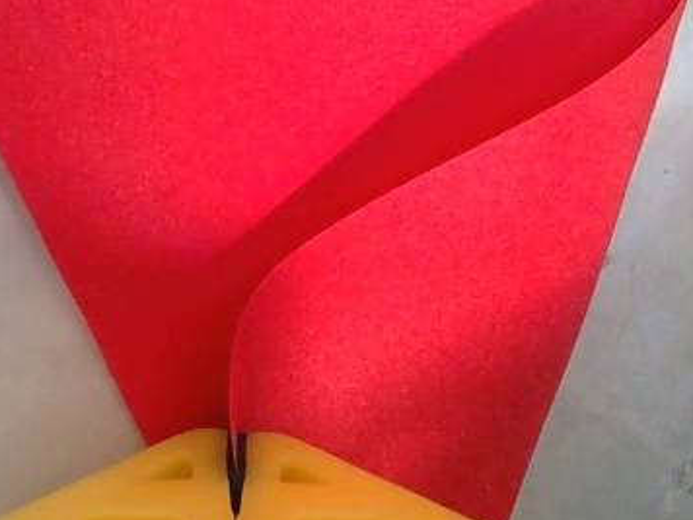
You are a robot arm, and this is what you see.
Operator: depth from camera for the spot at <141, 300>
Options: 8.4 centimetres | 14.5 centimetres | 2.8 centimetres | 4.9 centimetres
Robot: 8.4 centimetres
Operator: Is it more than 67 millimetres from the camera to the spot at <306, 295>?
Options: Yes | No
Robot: Yes
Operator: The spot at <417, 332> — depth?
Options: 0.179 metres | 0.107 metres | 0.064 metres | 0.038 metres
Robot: 0.107 metres
